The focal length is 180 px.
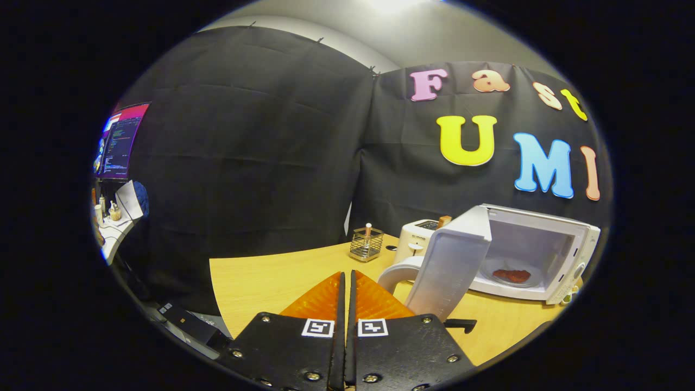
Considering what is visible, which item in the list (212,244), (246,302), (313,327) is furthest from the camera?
(212,244)

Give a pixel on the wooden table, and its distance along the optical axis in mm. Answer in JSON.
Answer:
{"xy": [260, 282], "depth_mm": 338}

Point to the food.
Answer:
[511, 275]

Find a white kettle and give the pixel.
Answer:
[399,274]

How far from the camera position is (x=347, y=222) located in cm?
111.3

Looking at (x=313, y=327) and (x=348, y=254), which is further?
(x=348, y=254)

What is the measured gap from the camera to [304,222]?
3.012ft

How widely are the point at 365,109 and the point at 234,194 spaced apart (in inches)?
38.38

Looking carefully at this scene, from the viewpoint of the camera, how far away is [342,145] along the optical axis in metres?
0.970

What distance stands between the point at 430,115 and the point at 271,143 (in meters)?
0.857

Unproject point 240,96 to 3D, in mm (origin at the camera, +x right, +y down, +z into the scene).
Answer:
(-525, -566, 558)

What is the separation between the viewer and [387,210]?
0.956 m

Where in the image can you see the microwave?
[543,255]

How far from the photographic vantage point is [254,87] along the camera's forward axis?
0.584 metres

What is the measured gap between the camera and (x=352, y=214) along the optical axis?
1109 mm

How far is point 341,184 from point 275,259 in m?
0.634

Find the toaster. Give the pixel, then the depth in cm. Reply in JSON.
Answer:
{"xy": [415, 239], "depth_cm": 38.3}

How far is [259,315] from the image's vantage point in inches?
2.50

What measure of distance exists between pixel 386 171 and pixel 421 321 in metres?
0.963

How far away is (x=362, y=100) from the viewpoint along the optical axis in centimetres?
101.7

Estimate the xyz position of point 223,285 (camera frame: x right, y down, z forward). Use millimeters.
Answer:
(-294, 217, 281)

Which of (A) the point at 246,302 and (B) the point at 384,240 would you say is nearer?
(A) the point at 246,302
